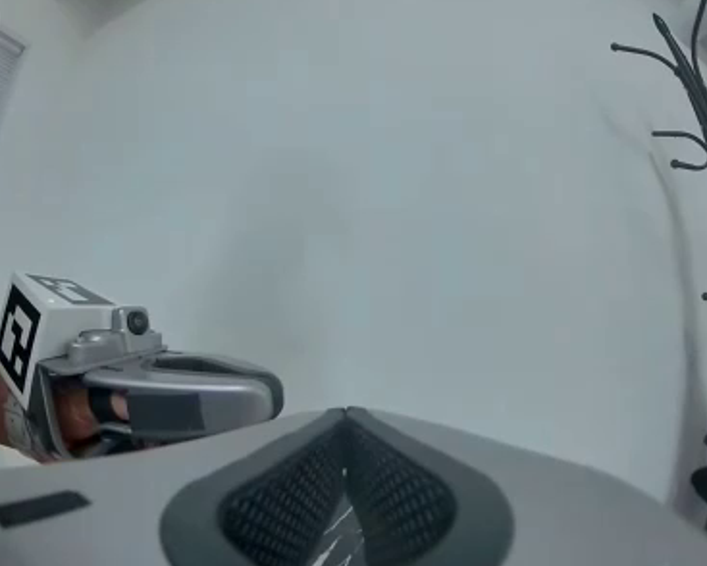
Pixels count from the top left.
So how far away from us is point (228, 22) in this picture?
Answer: Looking through the camera, point (228, 22) is about 0.754 m away.
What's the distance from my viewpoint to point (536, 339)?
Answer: In camera coordinates, point (536, 339) has a depth of 0.640 m.
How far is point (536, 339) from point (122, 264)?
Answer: In the real scene, point (536, 339) and point (122, 264) are separated by 1.186 m, point to point.
